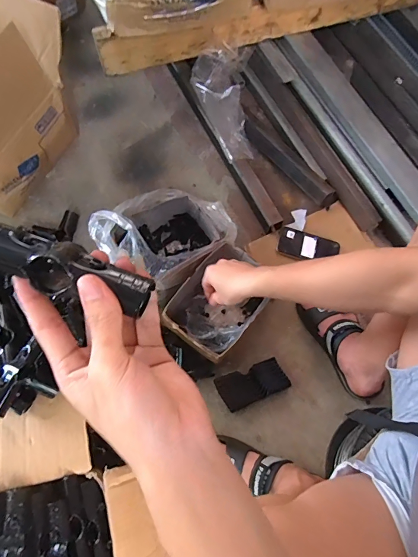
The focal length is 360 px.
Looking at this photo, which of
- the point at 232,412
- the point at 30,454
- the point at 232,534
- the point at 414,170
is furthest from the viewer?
the point at 414,170

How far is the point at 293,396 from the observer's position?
720mm

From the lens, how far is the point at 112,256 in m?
0.689

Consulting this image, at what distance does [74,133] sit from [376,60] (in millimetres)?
853

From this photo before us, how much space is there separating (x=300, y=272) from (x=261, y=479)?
355 mm

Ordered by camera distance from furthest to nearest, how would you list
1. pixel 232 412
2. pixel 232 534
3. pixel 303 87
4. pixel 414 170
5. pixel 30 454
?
pixel 303 87, pixel 414 170, pixel 232 412, pixel 30 454, pixel 232 534

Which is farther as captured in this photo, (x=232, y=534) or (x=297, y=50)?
(x=297, y=50)

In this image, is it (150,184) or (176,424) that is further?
(150,184)

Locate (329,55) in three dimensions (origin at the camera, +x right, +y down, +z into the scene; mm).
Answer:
(328, -603, 995)

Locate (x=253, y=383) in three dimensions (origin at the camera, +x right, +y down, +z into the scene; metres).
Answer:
(0.089, 0.207, 0.696)

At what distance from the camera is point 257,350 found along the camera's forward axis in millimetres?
751

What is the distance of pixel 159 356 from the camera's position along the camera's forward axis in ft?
0.895

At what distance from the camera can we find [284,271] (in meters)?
0.516

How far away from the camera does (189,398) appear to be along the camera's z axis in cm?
24.2

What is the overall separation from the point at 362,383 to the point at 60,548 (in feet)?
1.820

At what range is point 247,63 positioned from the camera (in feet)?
3.323

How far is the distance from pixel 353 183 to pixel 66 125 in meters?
0.704

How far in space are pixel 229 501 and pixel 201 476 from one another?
0.98 inches

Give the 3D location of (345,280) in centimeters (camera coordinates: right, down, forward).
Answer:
(17.4, 0.3, 45.1)

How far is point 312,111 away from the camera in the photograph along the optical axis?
3.097 feet

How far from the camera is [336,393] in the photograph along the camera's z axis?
72.7 cm

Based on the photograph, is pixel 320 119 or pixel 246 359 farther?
pixel 320 119

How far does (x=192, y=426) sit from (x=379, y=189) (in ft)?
2.647
